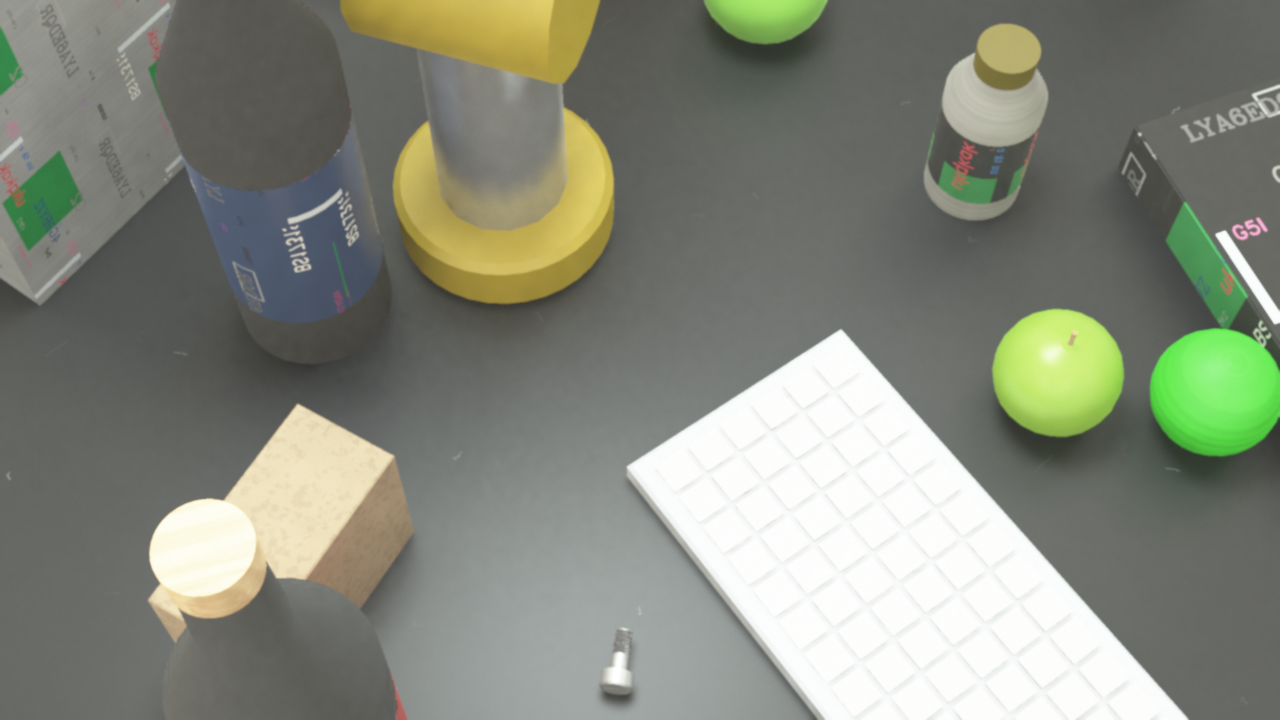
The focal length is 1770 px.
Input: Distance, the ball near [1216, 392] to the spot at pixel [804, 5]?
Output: Approx. 29.8 cm
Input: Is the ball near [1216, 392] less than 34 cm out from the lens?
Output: No
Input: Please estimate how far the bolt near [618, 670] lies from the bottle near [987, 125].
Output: Approx. 31.6 cm
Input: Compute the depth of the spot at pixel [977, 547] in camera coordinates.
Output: Approx. 81.6 cm
